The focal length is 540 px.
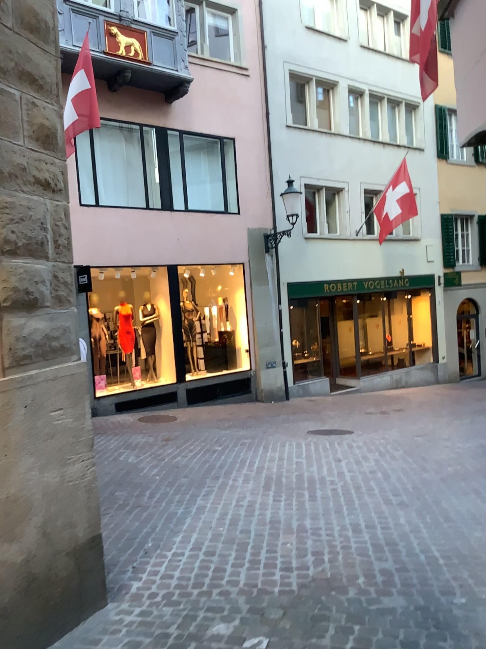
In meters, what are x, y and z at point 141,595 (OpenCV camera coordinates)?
(-0.58, 1.61, 3.14)

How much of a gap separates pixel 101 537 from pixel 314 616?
1.86 meters

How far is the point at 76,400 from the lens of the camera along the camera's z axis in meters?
2.89

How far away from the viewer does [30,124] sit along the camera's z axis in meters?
2.69

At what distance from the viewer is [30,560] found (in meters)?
2.53

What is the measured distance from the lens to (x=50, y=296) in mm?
2760

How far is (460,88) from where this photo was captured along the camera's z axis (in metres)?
3.55

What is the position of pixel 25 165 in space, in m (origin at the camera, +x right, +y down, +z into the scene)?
(-1.06, -0.74, 2.64)

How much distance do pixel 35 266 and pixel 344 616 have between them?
237cm

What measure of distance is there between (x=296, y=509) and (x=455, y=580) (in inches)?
57.7

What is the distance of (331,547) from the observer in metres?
3.67

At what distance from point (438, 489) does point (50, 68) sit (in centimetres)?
439

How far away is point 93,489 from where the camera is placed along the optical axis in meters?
3.06

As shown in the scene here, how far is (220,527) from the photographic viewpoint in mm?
4102

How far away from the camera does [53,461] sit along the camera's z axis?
272 cm

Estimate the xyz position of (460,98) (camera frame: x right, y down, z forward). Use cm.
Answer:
(144, -144, 357)
